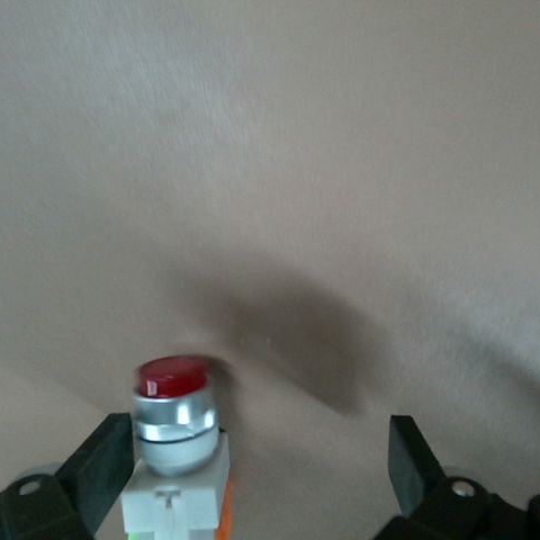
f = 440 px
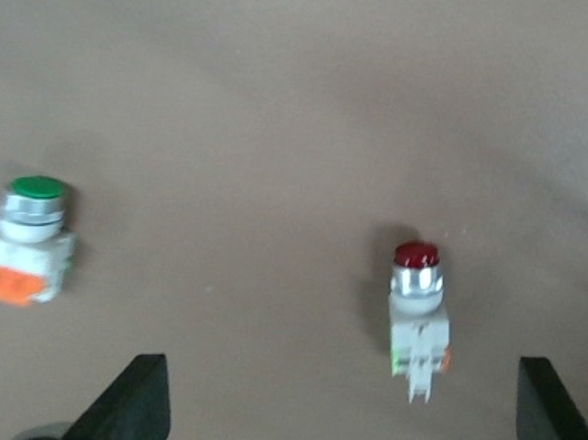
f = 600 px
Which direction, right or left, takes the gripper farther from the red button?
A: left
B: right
A: left
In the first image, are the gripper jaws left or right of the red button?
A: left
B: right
B: right
